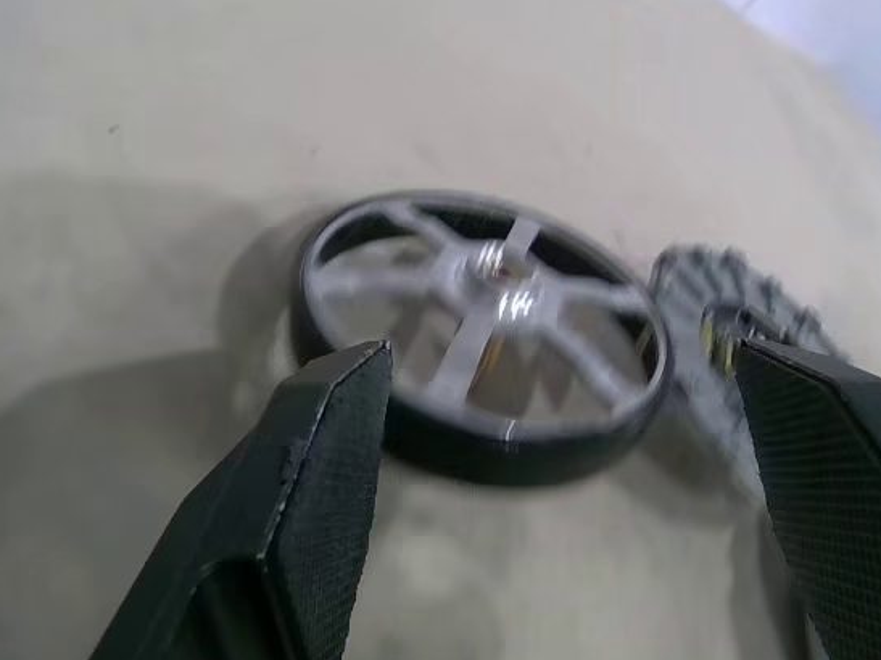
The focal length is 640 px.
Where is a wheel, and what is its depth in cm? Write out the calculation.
Position in the image: (561, 321)
Edges: (297, 279), (661, 400)
Size in the image = sqrt((661 - 297)^2 + (400 - 279)^2) = 384 px
Actual size: about 7.7 cm
Distance from the camera = focal length * actual size / size in the image = 640 * 7.7 / 384 = 12.8 cm
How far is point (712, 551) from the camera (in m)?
0.16
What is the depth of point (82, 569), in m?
0.09
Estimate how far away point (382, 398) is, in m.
0.10
